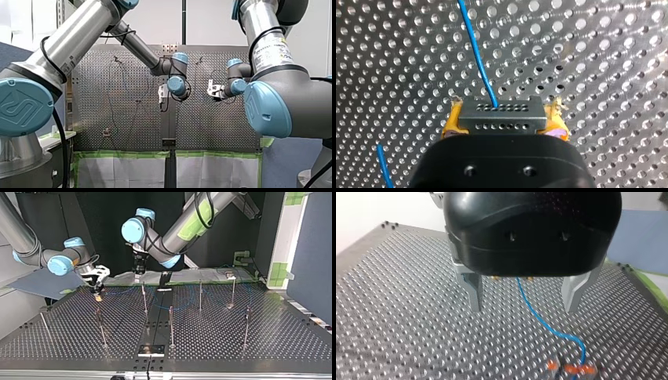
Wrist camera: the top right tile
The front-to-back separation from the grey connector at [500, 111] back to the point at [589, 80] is ten centimetres.
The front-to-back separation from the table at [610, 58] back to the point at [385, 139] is eleven centimetres.
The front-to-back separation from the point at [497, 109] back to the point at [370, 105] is eighteen centimetres.
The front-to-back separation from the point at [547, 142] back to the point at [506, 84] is sixteen centimetres.
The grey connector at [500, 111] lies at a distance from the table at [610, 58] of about fourteen centimetres.
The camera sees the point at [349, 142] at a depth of thirty-five centimetres.
